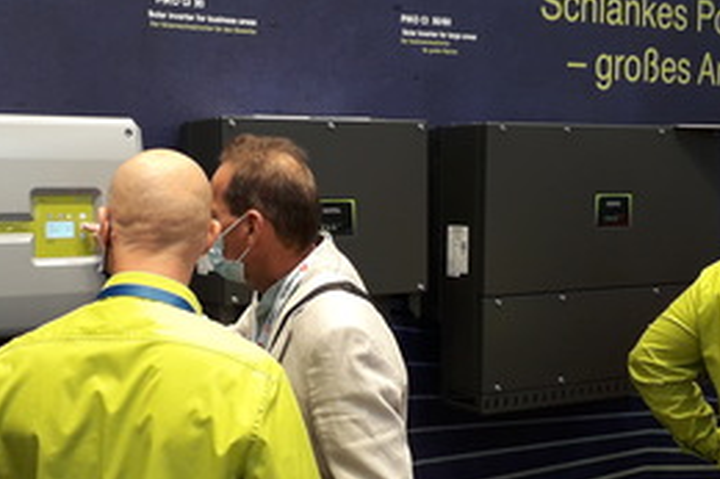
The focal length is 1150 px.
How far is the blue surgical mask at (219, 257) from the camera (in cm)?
202.0
